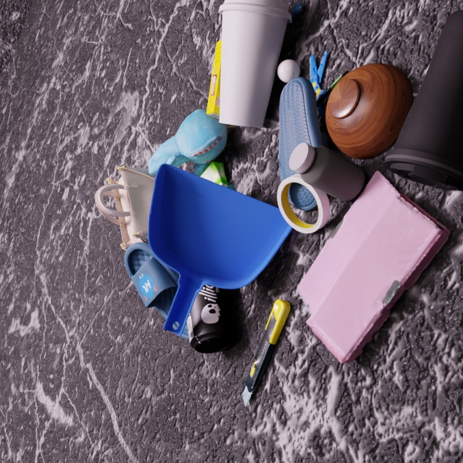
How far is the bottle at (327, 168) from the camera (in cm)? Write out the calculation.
Edge pixels: (292, 151), (362, 189)
Actual size across the line of sight ~ 11.7 cm
Size in the image = sqrt((362 - 292)**2 + (189 - 151)**2) = 80 px
Focal length ~ 630 px
Distance = focal length * actual size / size in the image = 630 * 11.7 / 80 = 92.1 cm
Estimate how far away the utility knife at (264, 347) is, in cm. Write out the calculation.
Edge pixels: (284, 300), (245, 406)
Actual size across the line of sight ~ 18.3 cm
Size in the image = sqrt((284 - 245)**2 + (406 - 300)**2) = 113 px
Distance = focal length * actual size / size in the image = 630 * 18.3 / 113 = 102.0 cm
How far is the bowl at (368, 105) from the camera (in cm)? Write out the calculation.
Edge pixels: (368, 64), (368, 158)
Actual size across the line of sight ~ 14.0 cm
Size in the image = 158 - 64 = 94 px
Distance = focal length * actual size / size in the image = 630 * 14.0 / 94 = 93.8 cm
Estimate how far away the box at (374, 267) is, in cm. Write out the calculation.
Edge pixels: (413, 202), (313, 333)
Actual size across the line of sight ~ 23.1 cm
Size in the image = sqrt((413 - 313)**2 + (333 - 202)**2) = 165 px
Distance = focal length * actual size / size in the image = 630 * 23.1 / 165 = 88.2 cm
